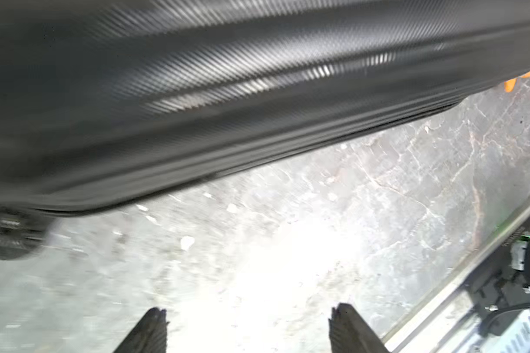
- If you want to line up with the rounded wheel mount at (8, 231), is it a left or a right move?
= left
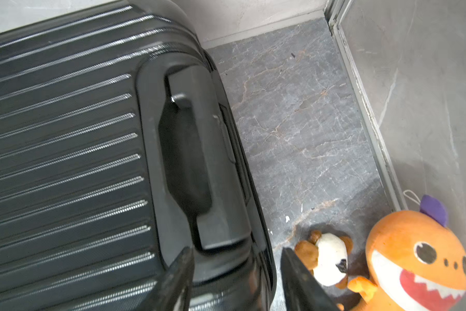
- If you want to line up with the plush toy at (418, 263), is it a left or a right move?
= right
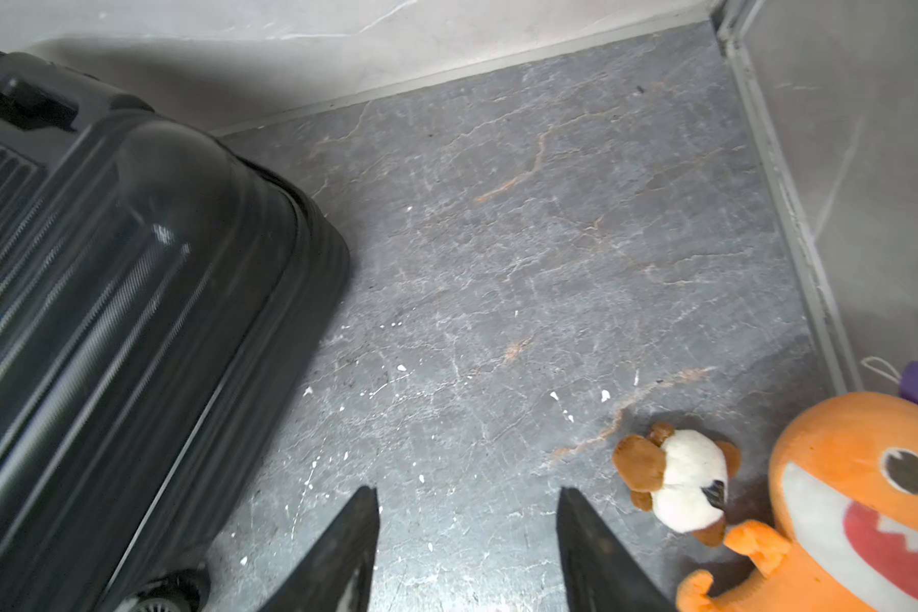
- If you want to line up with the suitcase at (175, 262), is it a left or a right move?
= left
